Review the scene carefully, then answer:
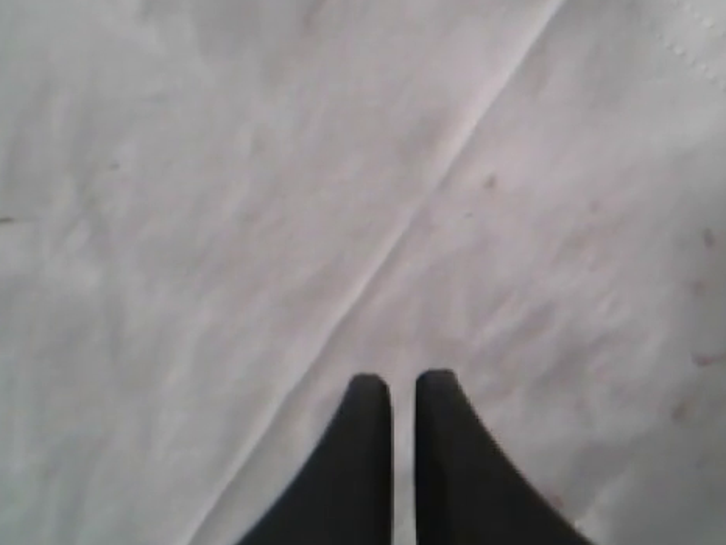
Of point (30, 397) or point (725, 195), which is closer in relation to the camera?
point (725, 195)

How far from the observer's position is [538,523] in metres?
0.08

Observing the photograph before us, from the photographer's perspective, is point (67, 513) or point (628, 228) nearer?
point (628, 228)

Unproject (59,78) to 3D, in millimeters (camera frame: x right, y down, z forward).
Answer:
(-67, -43, 174)

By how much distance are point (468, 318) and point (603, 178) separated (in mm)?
43

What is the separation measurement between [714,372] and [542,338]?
38 mm

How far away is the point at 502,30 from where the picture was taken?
15.7cm

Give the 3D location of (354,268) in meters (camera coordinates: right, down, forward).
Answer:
(-0.002, -0.001, 0.174)

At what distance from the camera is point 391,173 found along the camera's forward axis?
0.549 ft

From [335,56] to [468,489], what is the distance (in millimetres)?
107

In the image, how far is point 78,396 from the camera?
19.0 centimetres

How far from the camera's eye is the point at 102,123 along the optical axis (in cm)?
17.5

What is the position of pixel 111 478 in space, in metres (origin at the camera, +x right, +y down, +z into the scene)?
(-0.061, 0.050, 0.194)

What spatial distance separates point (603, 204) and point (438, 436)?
0.09 metres

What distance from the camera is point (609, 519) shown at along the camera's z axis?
178 mm

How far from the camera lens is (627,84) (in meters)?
0.16

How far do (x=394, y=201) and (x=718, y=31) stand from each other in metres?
0.07

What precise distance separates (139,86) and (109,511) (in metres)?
0.10

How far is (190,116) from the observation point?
0.17 metres

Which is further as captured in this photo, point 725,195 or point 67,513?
point 67,513

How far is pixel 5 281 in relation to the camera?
18.7cm
